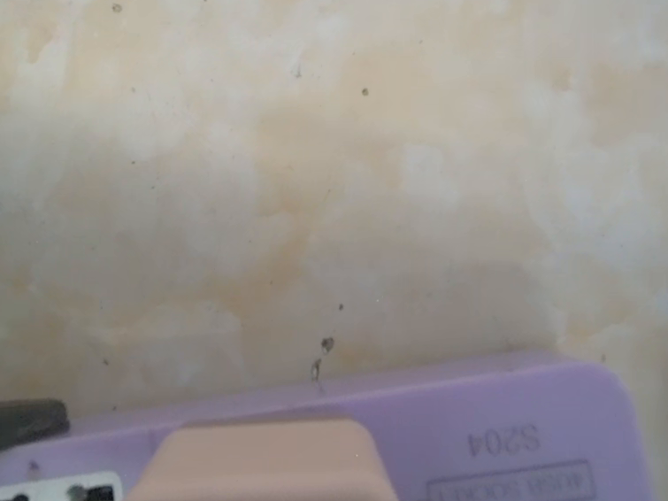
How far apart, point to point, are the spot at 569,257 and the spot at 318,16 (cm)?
about 9.3 cm

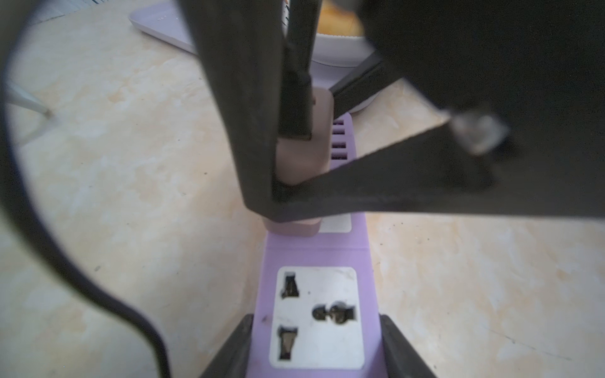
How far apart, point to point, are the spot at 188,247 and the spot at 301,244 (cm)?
about 7.1 cm

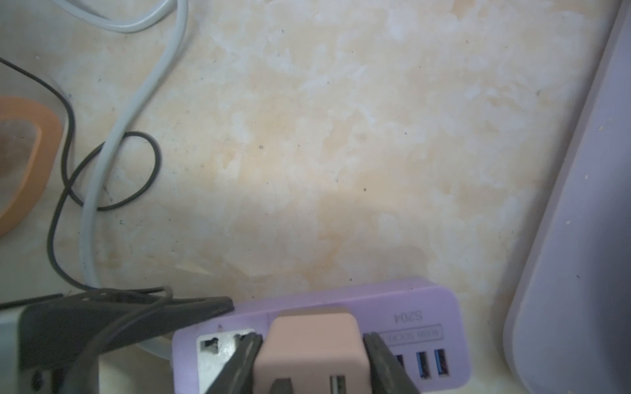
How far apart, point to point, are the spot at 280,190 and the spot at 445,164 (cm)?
about 11.5 cm

